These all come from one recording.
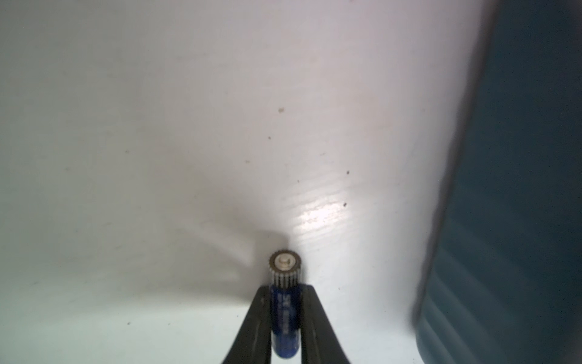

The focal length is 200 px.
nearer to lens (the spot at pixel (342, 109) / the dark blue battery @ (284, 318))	the spot at pixel (342, 109)
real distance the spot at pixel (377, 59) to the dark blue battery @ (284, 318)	0.10m
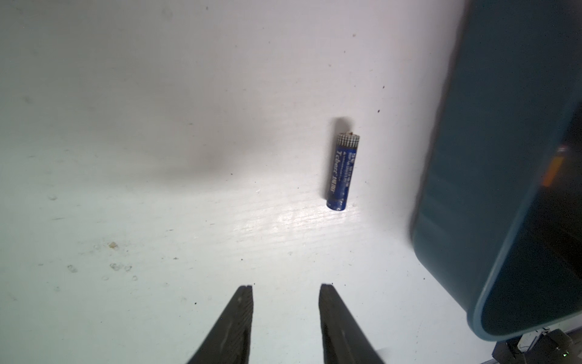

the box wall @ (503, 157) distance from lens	0.10m
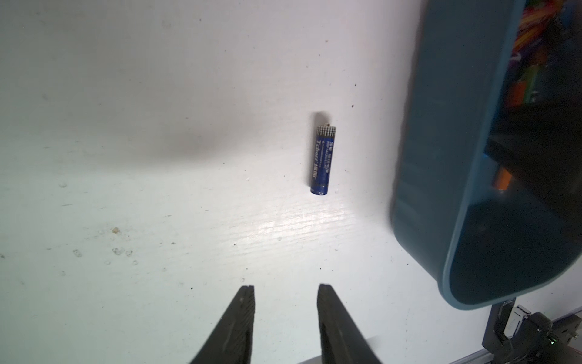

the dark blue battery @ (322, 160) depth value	0.14m
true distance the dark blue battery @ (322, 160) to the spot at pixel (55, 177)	0.16m
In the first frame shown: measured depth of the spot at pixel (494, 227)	0.07m
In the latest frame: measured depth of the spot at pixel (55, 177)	0.12m
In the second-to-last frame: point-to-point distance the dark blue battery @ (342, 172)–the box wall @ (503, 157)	0.08m
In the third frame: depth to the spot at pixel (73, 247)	0.13m
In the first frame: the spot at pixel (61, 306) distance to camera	0.07m
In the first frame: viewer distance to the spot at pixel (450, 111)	0.07m
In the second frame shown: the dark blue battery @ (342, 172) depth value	0.13m
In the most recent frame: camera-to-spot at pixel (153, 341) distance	0.17m
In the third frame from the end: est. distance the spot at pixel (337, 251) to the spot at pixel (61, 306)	0.11m
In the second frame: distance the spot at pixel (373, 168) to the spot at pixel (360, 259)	0.08m
